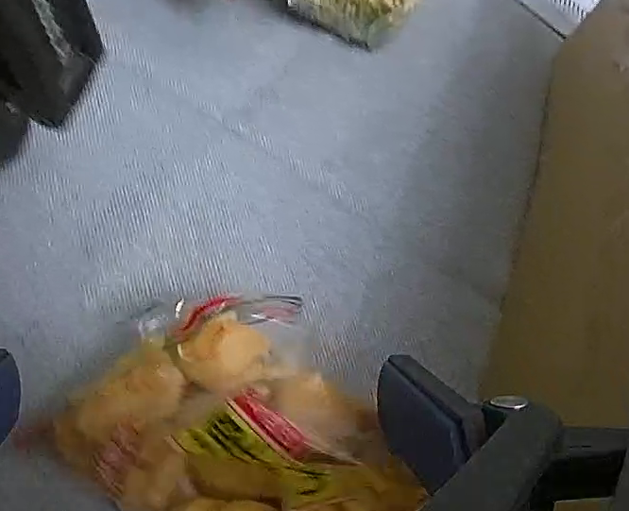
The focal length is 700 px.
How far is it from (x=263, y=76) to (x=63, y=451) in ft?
0.523

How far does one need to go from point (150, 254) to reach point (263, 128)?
6.9cm

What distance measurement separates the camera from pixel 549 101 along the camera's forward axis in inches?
12.77

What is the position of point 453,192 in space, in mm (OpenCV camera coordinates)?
(53, -23, 266)

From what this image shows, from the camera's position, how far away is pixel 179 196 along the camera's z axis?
21.4 centimetres

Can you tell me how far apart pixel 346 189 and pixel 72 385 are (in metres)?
0.117

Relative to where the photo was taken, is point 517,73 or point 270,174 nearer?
point 270,174

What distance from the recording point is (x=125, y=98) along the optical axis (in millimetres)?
226

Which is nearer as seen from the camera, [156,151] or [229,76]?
[156,151]

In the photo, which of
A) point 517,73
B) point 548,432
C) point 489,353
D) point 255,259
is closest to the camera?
point 548,432

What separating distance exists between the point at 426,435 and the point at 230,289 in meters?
0.102

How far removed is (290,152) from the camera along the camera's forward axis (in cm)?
24.3

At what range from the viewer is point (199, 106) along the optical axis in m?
0.237

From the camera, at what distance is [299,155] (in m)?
0.244

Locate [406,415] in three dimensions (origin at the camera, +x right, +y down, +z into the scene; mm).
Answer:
(17, 28, 122)

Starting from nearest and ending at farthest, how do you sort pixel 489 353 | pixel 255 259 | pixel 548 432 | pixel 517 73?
pixel 548 432 < pixel 255 259 < pixel 489 353 < pixel 517 73

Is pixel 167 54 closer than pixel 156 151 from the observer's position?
No

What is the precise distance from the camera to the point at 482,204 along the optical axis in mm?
269

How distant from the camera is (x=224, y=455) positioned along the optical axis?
13.6cm

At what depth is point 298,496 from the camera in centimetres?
12.8

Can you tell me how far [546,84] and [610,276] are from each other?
0.175m

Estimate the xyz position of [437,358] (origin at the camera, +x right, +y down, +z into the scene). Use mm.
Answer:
(40, 33, 222)

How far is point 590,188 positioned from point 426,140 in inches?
2.79
